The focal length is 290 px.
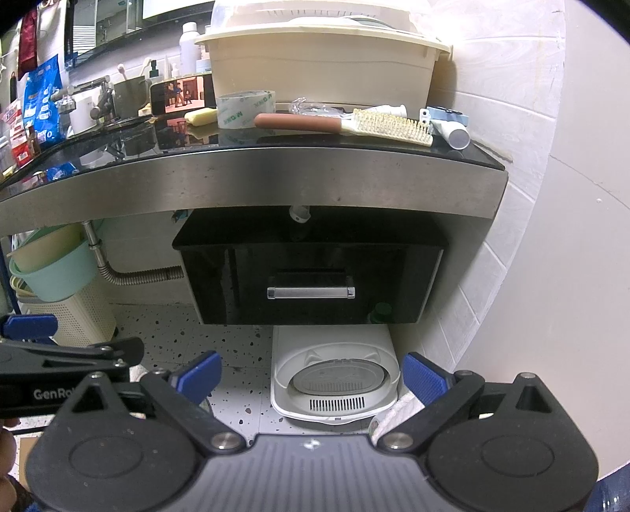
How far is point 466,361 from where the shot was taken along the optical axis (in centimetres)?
41.3

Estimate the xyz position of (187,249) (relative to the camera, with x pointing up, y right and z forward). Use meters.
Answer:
(0.060, -0.207, 0.446)

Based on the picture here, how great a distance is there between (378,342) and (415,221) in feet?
0.913

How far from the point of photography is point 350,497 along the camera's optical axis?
1.55 inches

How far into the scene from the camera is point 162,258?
0.976m

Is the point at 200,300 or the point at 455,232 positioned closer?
the point at 455,232

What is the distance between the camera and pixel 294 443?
0.054 metres

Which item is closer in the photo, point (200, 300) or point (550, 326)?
point (550, 326)

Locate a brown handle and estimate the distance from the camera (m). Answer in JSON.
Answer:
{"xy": [302, 123], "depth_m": 0.297}

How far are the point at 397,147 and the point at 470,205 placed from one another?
0.125m

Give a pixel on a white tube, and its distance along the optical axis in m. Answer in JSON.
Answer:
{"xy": [450, 132], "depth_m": 0.294}

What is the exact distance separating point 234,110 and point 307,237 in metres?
0.225

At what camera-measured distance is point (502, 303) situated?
0.325m

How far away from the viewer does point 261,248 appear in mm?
452

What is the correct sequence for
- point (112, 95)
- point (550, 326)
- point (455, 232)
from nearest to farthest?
point (550, 326) → point (455, 232) → point (112, 95)

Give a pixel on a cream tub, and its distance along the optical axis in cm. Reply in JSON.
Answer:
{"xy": [323, 66], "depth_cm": 37.7}

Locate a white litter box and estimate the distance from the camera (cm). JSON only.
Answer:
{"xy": [334, 382], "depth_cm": 67.6}

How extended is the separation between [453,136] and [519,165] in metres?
0.090

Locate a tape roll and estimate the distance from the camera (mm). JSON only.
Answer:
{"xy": [245, 108], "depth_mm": 316}

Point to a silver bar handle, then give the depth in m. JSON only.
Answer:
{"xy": [310, 292], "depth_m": 0.478}

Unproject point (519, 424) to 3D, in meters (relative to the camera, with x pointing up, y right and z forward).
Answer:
(-0.034, 0.050, 0.052)

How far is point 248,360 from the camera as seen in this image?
38.06 inches

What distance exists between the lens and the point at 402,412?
34.7cm
